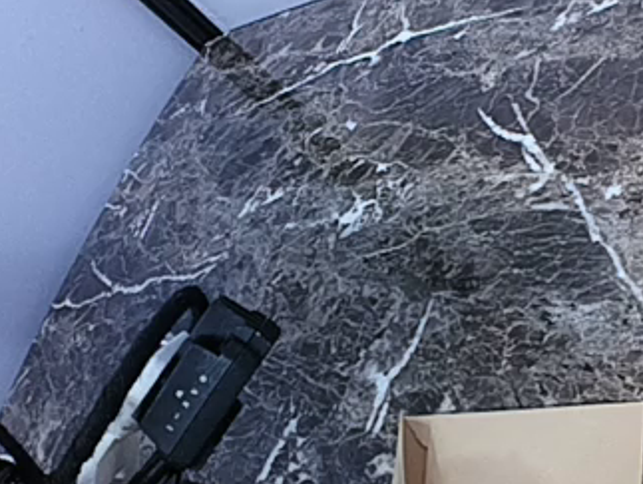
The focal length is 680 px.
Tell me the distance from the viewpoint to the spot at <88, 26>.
73.7 cm
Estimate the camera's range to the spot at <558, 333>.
26.7 cm
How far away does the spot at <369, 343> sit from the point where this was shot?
33.7 cm
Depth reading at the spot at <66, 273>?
72.3 cm
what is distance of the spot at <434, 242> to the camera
34.5 cm
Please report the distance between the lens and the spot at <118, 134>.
76.5 cm
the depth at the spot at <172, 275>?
51.6 cm
